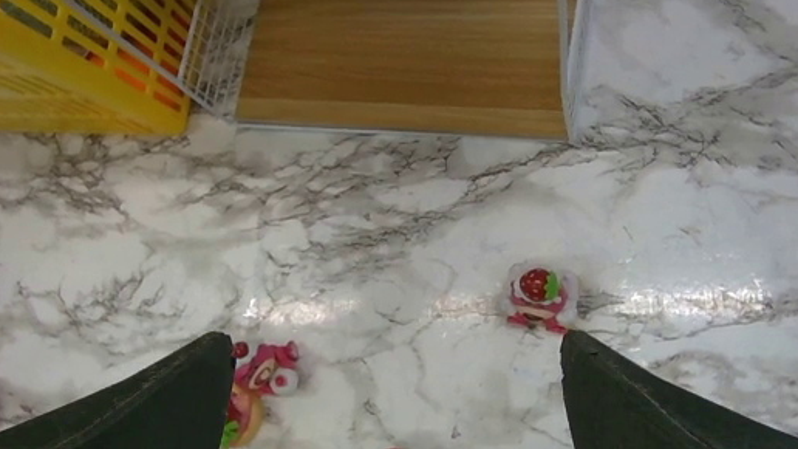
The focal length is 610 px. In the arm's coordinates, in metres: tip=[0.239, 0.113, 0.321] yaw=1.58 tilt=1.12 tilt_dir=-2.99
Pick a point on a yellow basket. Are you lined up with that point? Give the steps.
Yellow basket: pixel (14, 61)
Spot straight below the gripper: (533, 384)
Offset right in the image ≈ -0.291 m
Offset up in the image ≈ 0.201 m
Image right, in the arm's axes = (cos(yaw), sin(yaw)) = (cos(1.58), sin(1.58)) = (-0.009, 1.000)
Image up, in the arm's axes = (-sin(yaw), cos(yaw)) = (-1.000, -0.009)
Move = offset right × image right + offset up × image up = -0.291 × (-0.009, 1.000) + 0.201 × (-1.000, -0.009) = (-0.198, -0.293) m
New position = tip + move = (0.239, 0.113) + (-0.198, -0.293) = (0.041, -0.180) m
Distance to move = √((-0.198)² + (-0.293)²) = 0.354 m
Lined up (within 0.02 m)? 0.354 ≥ 0.02, so no
